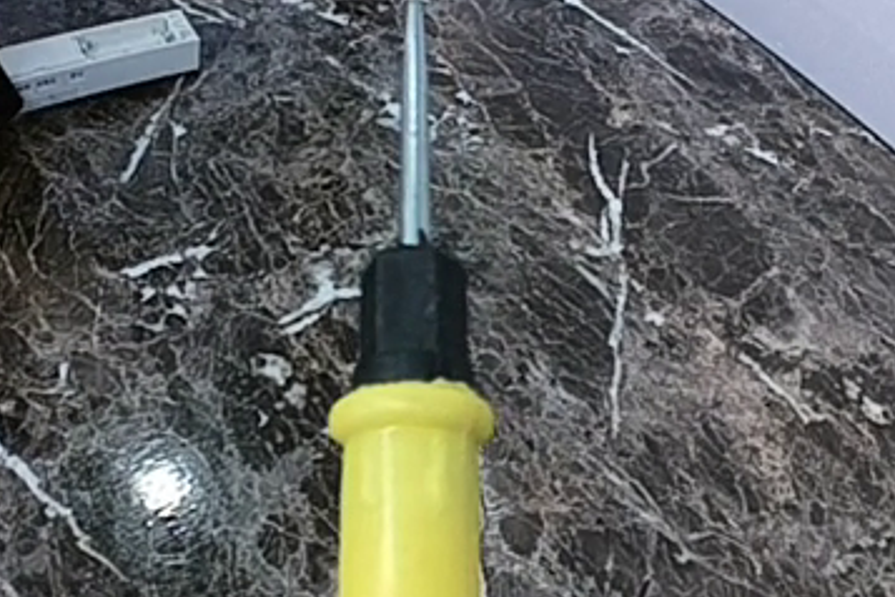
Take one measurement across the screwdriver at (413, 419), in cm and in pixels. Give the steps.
Physical size ≈ 1.8 cm
Endpoints: (332, 418), (492, 420)
Size in the image = √((492 − 332)² + (420 − 418)²) = 160 px
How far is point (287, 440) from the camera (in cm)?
30.5
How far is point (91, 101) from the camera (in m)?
0.413
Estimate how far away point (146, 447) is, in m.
0.297
